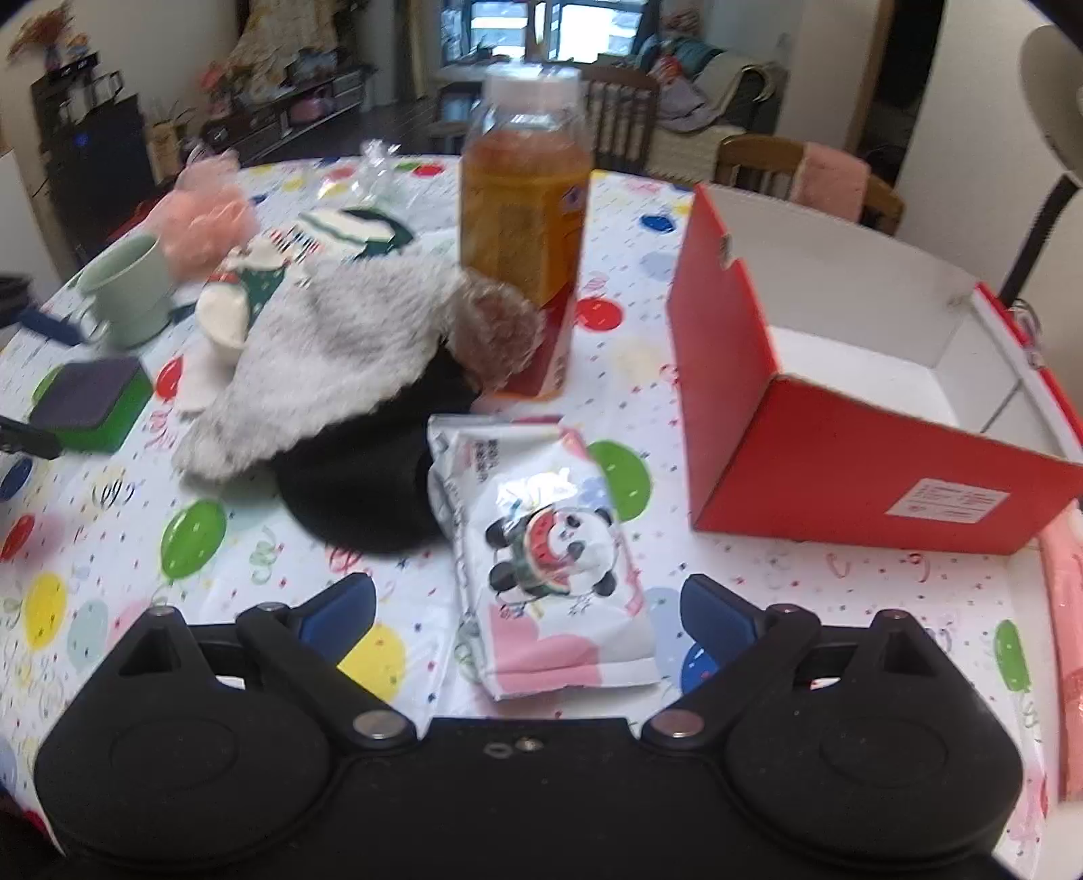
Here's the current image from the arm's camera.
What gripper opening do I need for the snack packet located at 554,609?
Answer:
Something like 71 millimetres.
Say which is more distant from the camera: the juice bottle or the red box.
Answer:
The juice bottle is deeper.
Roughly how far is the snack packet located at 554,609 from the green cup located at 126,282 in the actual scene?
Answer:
Around 387 millimetres.
